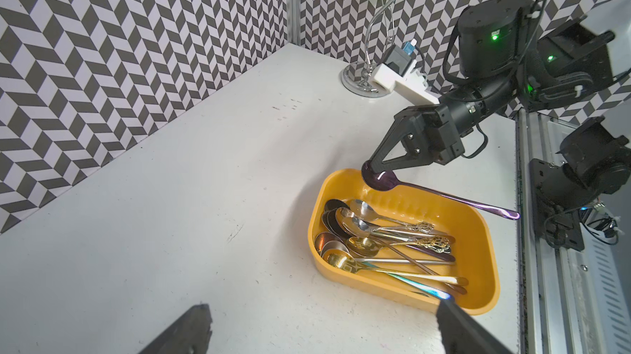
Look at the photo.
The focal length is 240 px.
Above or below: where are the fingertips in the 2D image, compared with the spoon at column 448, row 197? below
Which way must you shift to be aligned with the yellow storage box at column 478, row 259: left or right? right
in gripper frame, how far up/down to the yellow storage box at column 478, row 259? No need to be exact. 16 cm down
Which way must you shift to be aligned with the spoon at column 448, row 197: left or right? right
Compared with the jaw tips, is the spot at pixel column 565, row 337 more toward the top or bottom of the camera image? bottom
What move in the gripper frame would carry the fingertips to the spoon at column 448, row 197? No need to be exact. 21 cm right, 11 cm down, 24 cm forward
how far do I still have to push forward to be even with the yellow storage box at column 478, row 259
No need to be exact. roughly 18 cm
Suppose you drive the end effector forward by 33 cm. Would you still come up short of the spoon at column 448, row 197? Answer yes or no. no
